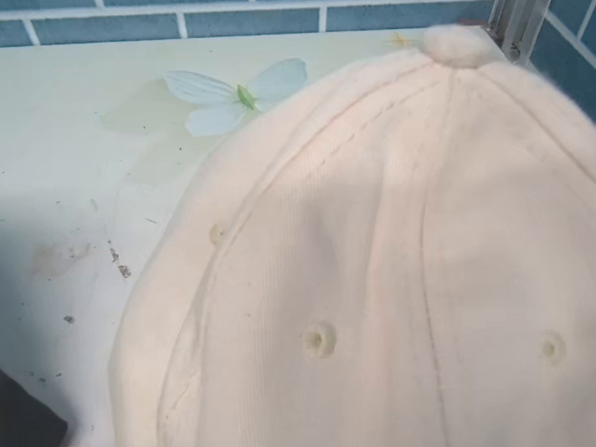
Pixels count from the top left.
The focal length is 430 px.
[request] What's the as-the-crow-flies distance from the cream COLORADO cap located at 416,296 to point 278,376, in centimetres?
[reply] 4.8 centimetres
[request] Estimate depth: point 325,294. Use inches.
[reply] 4.9 inches
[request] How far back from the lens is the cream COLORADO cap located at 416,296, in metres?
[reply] 0.129 metres
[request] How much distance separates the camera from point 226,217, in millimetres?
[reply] 140 millimetres
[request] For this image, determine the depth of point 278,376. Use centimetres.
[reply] 11.3 centimetres
